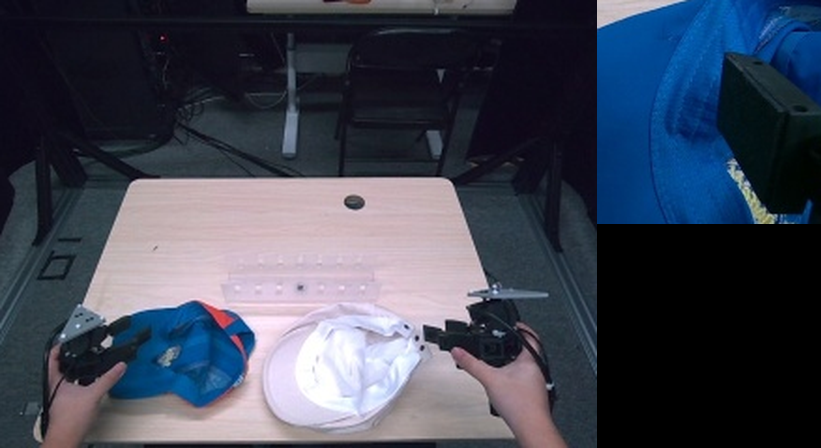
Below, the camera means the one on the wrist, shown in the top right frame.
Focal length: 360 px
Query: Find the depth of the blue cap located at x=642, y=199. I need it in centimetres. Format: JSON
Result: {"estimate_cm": 13.8}
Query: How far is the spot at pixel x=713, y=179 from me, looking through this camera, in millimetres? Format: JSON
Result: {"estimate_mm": 149}
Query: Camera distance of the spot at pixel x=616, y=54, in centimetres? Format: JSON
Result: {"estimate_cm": 13.7}
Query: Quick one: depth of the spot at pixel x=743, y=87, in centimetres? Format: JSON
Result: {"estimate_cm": 9.8}
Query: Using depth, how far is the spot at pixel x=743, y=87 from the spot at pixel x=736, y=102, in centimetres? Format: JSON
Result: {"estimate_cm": 0.6}
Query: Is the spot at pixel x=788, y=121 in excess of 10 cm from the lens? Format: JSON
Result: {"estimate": false}
